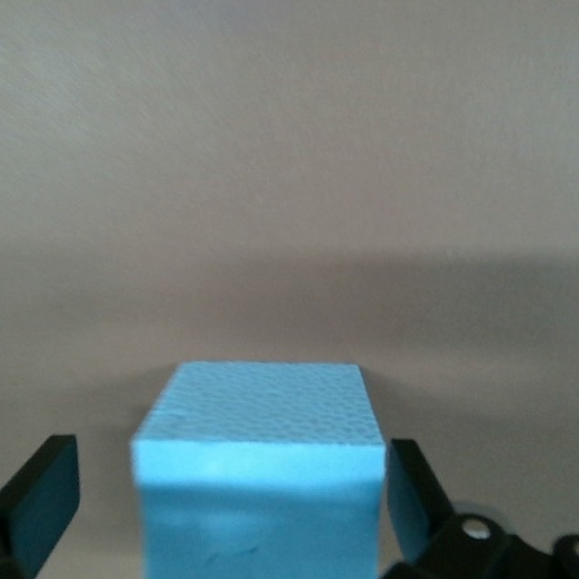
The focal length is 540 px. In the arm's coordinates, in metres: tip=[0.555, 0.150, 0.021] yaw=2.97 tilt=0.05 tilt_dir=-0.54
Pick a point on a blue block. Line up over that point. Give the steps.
Blue block: at (258, 469)
Where the gripper would land: (238, 451)
Offset right in the image: about 0.008 m
Offset up in the image: about 0.012 m (measured in the arm's xy plane; from this camera angle, the point appears below the landing spot)
Image right, in the arm's axes = (cos(yaw), sin(yaw)) = (cos(2.97), sin(2.97)) = (-0.985, 0.171)
Image up, in the arm's axes = (-sin(yaw), cos(yaw)) = (-0.171, -0.985)
Move = offset right * image right + offset up * image up = 0.008 * (-0.985, 0.171) + 0.012 * (-0.171, -0.985) = (-0.010, -0.010) m
Goal = tip + move = (0.555, 0.150) + (-0.010, -0.010) = (0.545, 0.140) m
Length of the move = sqrt((-0.010)^2 + (-0.010)^2) = 0.014 m
Lined up before moving (within 0.02 m)? 0.014 < 0.02, so yes
